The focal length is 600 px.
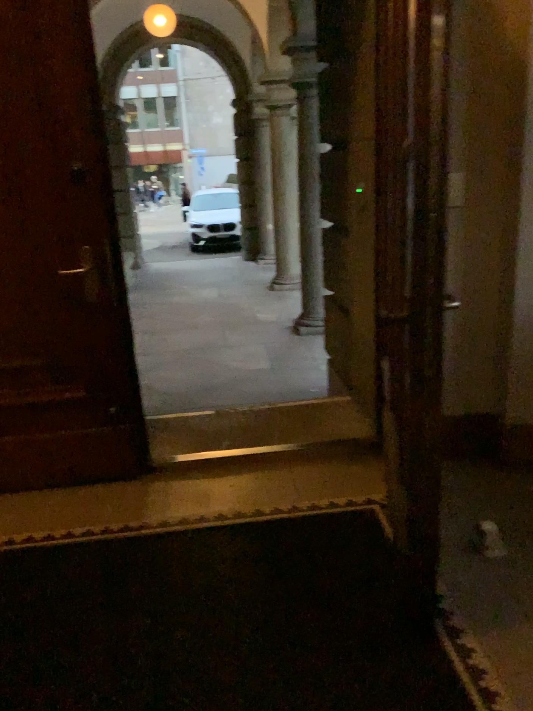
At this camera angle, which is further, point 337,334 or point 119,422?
point 337,334

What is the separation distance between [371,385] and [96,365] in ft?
4.47

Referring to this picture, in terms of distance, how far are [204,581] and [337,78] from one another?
2.82 m

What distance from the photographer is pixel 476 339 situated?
2808 mm

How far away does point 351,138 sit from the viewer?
3.05 m

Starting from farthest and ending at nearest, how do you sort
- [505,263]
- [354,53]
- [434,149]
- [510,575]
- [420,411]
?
[354,53] > [505,263] > [510,575] > [420,411] > [434,149]

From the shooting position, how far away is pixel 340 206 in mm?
3547

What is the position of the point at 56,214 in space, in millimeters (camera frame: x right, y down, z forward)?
(-888, -593, 2529)

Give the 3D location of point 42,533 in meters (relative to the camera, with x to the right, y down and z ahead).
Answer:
(-0.93, 0.74, 2.51)

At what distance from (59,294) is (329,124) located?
2.06 m

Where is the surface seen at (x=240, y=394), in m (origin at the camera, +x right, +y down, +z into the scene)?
(-0.19, 0.28, 4.43)

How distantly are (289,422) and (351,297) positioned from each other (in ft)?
2.53

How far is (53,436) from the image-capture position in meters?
2.82

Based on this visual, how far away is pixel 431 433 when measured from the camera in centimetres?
168

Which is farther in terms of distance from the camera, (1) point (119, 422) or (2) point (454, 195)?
(1) point (119, 422)

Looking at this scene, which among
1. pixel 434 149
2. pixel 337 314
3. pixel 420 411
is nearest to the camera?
pixel 434 149

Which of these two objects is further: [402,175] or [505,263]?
[505,263]

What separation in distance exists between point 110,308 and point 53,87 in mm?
927

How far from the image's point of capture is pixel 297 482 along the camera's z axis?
2.78m

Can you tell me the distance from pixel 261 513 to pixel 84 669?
955 mm

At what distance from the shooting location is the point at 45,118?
2.41 meters

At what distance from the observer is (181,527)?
2495 mm

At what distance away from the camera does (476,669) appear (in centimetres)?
172
